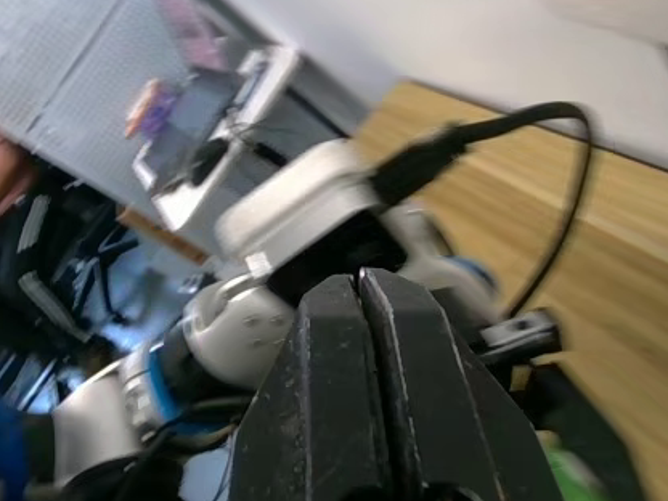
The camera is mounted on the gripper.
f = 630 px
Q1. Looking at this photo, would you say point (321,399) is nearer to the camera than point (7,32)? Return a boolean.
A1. true

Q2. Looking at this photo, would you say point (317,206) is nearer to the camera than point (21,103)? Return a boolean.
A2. true

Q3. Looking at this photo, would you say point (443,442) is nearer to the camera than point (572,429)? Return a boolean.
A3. true

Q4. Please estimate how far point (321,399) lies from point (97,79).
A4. 146.3 cm

